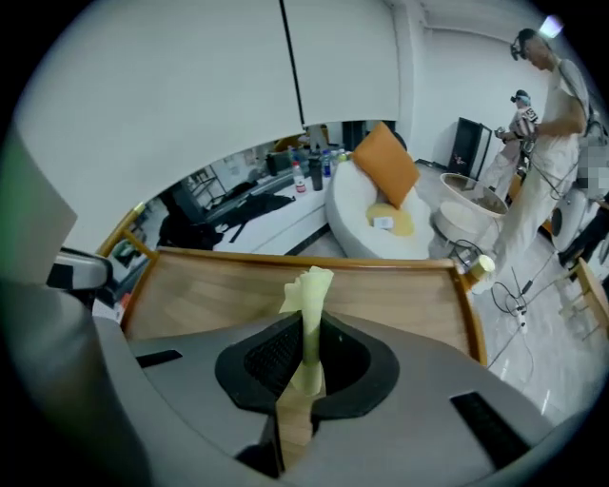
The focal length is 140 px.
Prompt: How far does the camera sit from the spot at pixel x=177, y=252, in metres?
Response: 0.259

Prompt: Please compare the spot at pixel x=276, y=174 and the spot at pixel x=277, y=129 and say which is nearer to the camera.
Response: spot at pixel x=277, y=129

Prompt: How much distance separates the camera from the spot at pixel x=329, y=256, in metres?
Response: 1.033

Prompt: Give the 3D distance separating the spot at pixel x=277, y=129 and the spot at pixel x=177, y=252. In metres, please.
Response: 0.816

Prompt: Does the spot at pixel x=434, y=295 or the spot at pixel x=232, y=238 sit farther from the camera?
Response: spot at pixel x=232, y=238

